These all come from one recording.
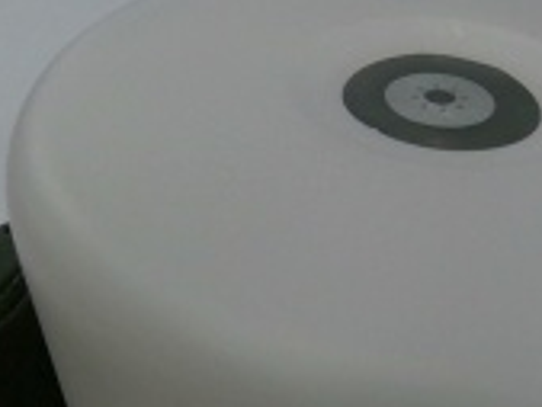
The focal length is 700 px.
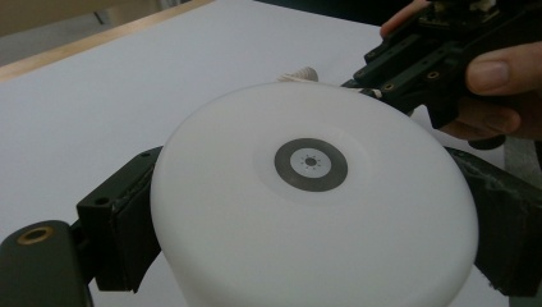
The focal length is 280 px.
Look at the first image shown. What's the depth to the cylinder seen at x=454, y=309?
0.045 m
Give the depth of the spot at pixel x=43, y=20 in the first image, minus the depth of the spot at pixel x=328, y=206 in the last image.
0.309 m
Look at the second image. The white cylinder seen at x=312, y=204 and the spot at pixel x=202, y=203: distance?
0.026 m
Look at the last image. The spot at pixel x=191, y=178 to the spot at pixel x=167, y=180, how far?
0.006 m
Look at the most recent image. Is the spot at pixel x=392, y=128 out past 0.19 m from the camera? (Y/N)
N
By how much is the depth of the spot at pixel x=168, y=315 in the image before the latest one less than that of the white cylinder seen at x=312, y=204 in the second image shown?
0.021 m
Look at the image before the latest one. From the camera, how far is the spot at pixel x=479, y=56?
0.070 m
